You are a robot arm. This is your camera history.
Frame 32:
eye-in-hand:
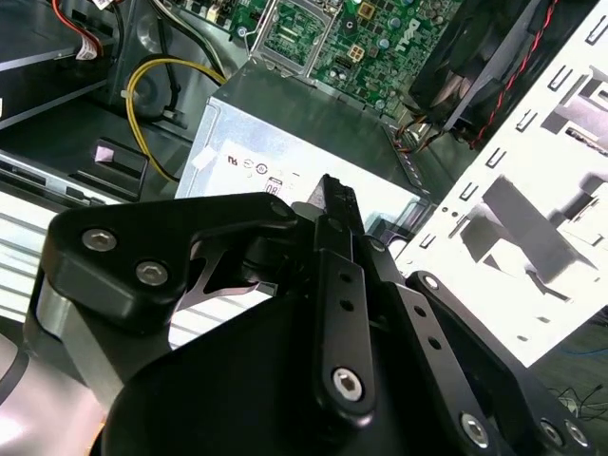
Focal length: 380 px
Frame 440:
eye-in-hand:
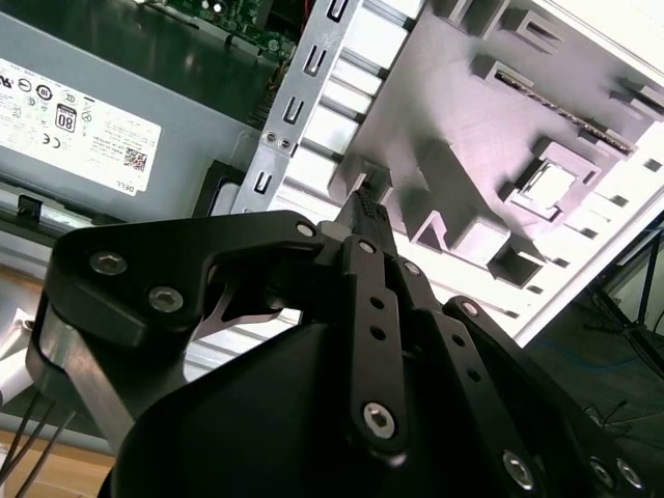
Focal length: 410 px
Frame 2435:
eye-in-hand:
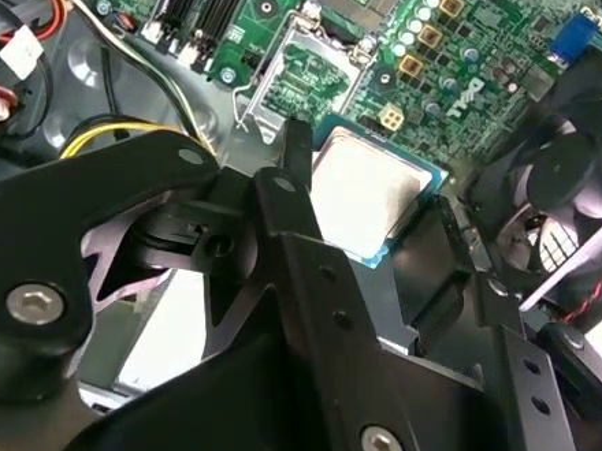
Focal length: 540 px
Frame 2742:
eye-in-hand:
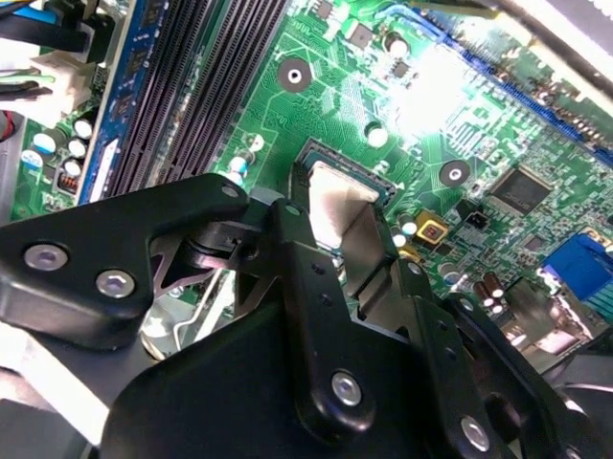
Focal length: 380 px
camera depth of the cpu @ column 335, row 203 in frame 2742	15.7 centimetres
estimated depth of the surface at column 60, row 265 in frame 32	6.9 centimetres
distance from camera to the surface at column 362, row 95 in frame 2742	13.8 centimetres
